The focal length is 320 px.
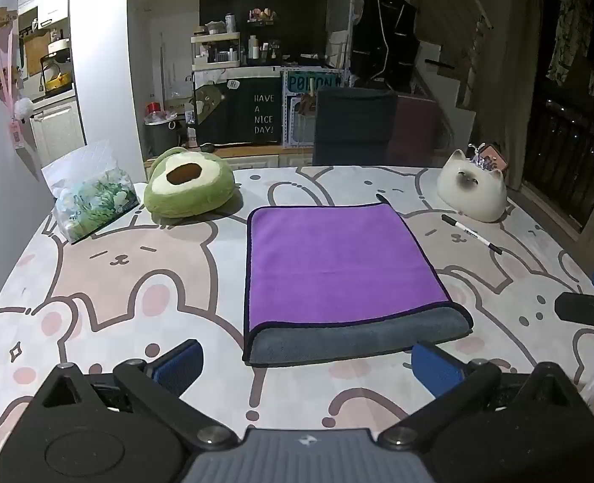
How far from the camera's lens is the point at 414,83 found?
2003 mm

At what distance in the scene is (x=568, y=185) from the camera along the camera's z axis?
81.45 inches

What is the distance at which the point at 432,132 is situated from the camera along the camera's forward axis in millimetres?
2052

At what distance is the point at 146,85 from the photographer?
1959 mm

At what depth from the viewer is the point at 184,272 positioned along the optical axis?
45.9 cm

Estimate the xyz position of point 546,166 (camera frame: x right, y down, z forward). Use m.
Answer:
(2.397, -0.796, 2.302)

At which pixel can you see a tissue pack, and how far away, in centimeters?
(92,203), 52.6 centimeters

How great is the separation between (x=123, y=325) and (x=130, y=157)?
6.701 feet

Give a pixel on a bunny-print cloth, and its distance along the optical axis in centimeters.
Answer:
(139, 282), 43.8 centimeters

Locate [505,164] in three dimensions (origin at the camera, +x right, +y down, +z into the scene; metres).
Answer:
(0.462, -0.184, 0.584)

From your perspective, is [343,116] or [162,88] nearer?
[343,116]

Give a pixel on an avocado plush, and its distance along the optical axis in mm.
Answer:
(187, 188), 524 mm

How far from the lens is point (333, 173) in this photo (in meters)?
0.747

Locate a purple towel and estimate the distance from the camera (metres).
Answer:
(338, 261), 0.485 metres

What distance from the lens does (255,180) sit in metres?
0.704

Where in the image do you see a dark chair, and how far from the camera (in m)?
(355, 125), 1.325 m

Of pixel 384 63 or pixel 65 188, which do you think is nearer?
pixel 65 188

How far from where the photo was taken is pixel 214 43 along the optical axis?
1.807 m

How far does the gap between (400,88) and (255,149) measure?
1.137 metres

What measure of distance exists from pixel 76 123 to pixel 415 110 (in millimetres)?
2357

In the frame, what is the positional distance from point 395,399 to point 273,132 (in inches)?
84.65

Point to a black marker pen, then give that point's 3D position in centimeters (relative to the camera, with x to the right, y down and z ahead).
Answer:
(471,233), at (35.0, -2.2, 56.8)

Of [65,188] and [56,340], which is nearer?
[56,340]
